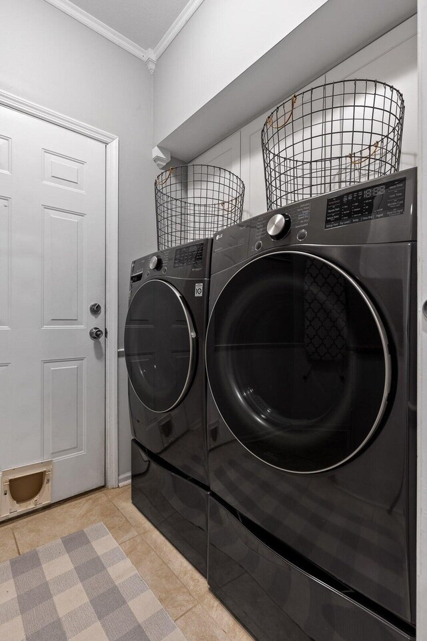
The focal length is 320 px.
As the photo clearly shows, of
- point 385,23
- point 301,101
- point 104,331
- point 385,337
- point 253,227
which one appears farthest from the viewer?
point 104,331

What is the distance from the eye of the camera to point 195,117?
167 cm

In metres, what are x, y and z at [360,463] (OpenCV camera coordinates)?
(0.32, 0.31, 0.69)

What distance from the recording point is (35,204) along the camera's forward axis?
5.27 ft

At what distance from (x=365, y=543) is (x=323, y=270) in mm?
608

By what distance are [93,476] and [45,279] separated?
1106 mm

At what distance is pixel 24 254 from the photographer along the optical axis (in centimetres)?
158

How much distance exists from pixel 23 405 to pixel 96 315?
573 mm

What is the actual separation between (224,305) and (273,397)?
323 millimetres

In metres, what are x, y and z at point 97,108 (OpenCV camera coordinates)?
(-0.65, -1.19, 1.80)

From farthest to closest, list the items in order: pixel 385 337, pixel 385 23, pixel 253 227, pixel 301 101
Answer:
pixel 301 101 > pixel 385 23 > pixel 253 227 > pixel 385 337

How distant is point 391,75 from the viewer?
1.17m

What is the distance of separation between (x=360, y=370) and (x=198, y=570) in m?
1.07

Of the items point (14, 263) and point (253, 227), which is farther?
point (14, 263)

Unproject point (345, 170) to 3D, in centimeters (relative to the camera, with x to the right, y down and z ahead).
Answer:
(52, -59, 127)

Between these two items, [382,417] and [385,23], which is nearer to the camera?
[382,417]

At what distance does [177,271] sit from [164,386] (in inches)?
18.9

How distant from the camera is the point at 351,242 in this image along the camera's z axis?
2.35 feet

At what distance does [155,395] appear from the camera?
1.39 metres

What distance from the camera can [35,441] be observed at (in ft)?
5.28

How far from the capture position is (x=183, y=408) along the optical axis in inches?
48.9

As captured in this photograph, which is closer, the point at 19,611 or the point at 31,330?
the point at 19,611

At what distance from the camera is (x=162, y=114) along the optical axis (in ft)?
6.27
